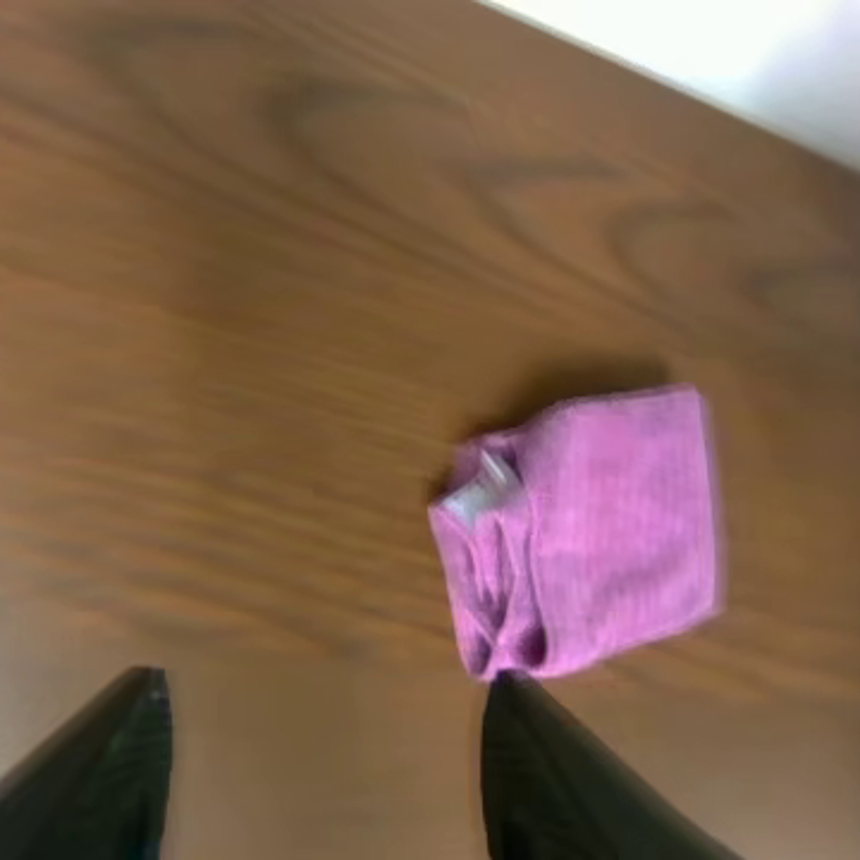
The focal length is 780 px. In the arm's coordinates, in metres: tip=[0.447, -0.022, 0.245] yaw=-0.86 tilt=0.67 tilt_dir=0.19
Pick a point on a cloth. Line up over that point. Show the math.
Cloth: pixel (576, 512)
Going straight down, the gripper lands at: (99, 573)
Gap right in the image: about 0.214 m
Gap up in the image: about 0.028 m
Image right, in the arm's axes = (cos(yaw), sin(yaw)) = (cos(-0.86), sin(-0.86)) = (0.652, -0.758)
Image up, in the arm's axes = (-sin(yaw), cos(yaw)) = (0.758, 0.652)
Move = gap right * image right + gap up * image up = 0.214 * (0.652, -0.758) + 0.028 * (0.758, 0.652) = (0.161, -0.144) m
Target = tip + move = (0.447, -0.022) + (0.161, -0.144) = (0.608, -0.166) m
Distance to move = sqrt(0.161^2 + (-0.144)^2) = 0.216 m
Lined up before the move (within 0.02 m)? 0.216 >= 0.02, so no
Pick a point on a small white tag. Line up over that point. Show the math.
Small white tag: pixel (490, 488)
Going straight down, the gripper lands at: (99, 573)
Gap right in the image: about 0.172 m
Gap up in the image: about 0.038 m
Image right, in the arm's axes = (cos(yaw), sin(yaw)) = (cos(-0.86), sin(-0.86)) = (0.652, -0.758)
Image up, in the arm's axes = (-sin(yaw), cos(yaw)) = (0.758, 0.652)
Move = gap right * image right + gap up * image up = 0.172 * (0.652, -0.758) + 0.038 * (0.758, 0.652) = (0.141, -0.106) m
Target = tip + move = (0.447, -0.022) + (0.141, -0.106) = (0.588, -0.128) m
Distance to move = sqrt(0.141^2 + (-0.106)^2) = 0.176 m
Lined up before the move (within 0.02 m)? 0.176 >= 0.02, so no
